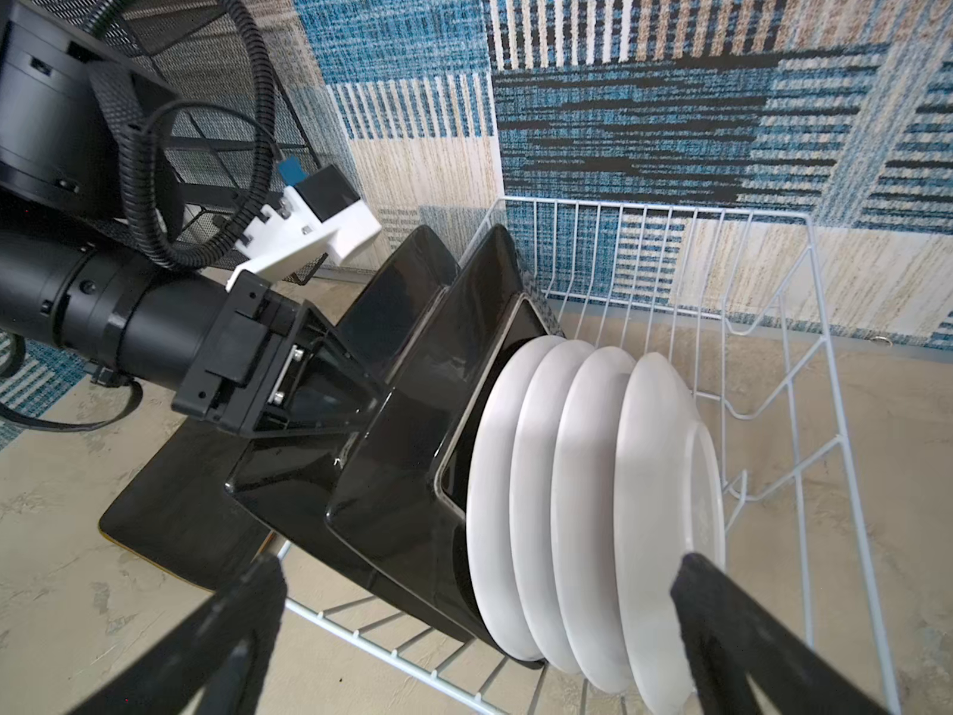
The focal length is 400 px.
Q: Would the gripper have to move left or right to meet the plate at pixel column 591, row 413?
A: Right
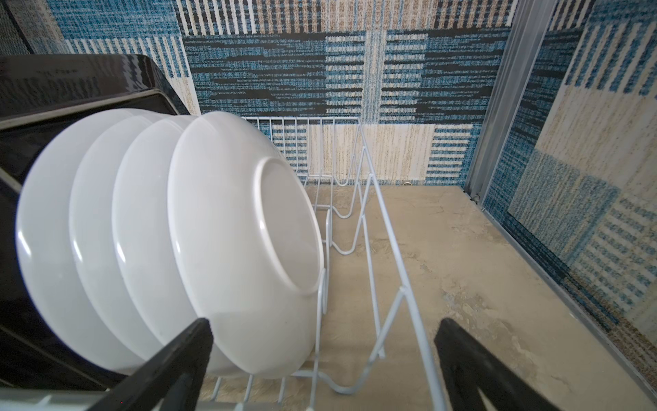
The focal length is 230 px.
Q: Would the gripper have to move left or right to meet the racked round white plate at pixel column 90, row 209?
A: Left
